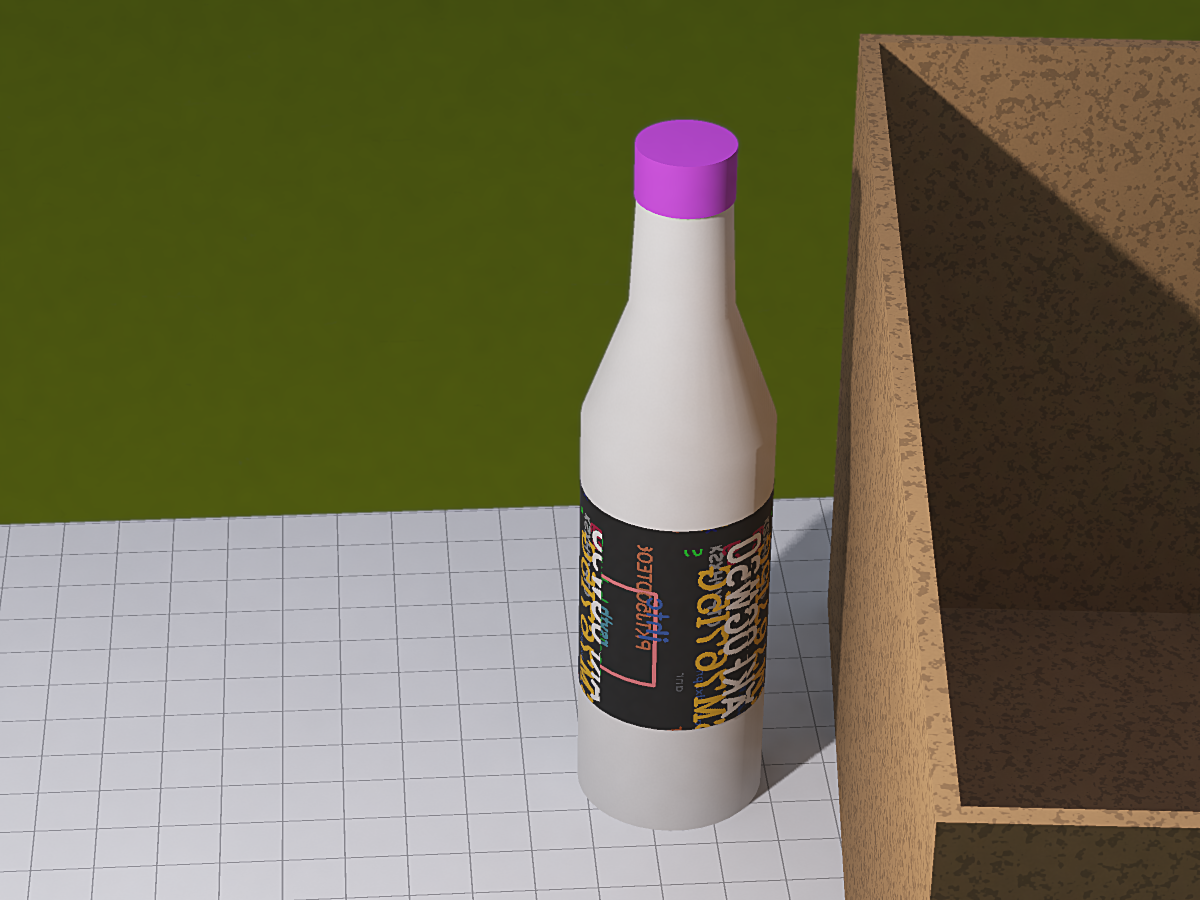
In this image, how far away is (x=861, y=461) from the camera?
1030 millimetres

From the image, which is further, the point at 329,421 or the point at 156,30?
the point at 156,30

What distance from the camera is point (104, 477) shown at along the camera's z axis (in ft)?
9.295

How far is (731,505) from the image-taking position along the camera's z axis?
1031mm

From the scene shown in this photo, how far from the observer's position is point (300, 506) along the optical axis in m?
2.799

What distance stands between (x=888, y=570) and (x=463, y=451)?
1976 mm

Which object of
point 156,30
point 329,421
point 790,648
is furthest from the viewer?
point 156,30

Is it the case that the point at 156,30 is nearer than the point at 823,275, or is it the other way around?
the point at 823,275

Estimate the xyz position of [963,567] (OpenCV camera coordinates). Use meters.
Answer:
(0.126, 0.041, 1.185)

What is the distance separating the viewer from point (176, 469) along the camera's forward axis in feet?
9.333

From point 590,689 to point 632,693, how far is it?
1.9 centimetres

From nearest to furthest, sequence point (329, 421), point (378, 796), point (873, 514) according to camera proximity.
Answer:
point (873, 514), point (378, 796), point (329, 421)

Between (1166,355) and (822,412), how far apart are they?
1.796 m

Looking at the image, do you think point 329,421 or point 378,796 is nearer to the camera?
point 378,796

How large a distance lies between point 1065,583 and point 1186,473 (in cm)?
6.0

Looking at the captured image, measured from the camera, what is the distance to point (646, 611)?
1048mm

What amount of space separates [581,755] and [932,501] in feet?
0.524

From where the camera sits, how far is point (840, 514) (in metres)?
1.133

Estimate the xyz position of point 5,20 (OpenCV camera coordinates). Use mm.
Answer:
(-623, -450, 3578)

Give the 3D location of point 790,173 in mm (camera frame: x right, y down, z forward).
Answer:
(185, -268, 3306)

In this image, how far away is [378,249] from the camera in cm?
316.9

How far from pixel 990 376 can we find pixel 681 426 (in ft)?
0.549

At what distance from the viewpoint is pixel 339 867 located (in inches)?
42.31
